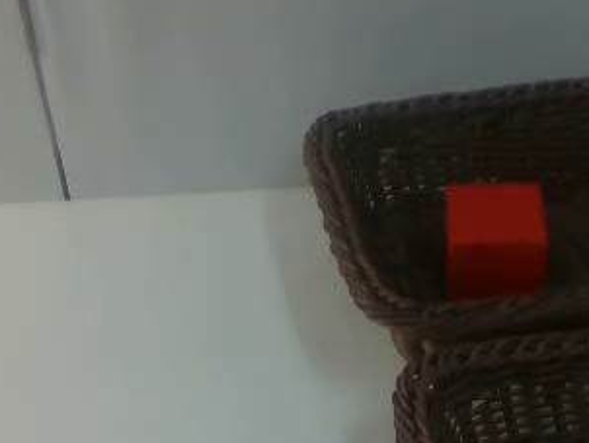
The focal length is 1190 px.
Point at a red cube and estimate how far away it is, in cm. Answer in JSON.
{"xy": [498, 225], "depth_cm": 61.0}
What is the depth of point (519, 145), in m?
0.707
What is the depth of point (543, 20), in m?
0.695
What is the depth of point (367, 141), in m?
0.688
